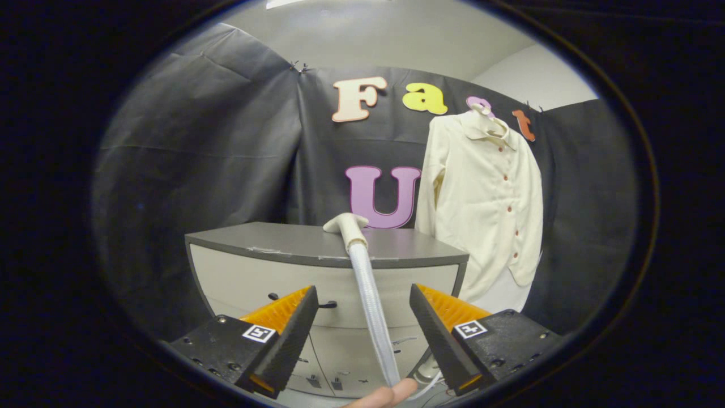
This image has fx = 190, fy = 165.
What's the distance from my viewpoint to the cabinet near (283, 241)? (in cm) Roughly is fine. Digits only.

33

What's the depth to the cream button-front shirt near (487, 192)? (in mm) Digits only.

399

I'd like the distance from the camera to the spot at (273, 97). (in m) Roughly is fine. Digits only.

0.56

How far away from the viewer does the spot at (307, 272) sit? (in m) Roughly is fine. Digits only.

0.25

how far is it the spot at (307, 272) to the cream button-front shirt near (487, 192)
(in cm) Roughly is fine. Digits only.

45

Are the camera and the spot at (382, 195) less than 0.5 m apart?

no

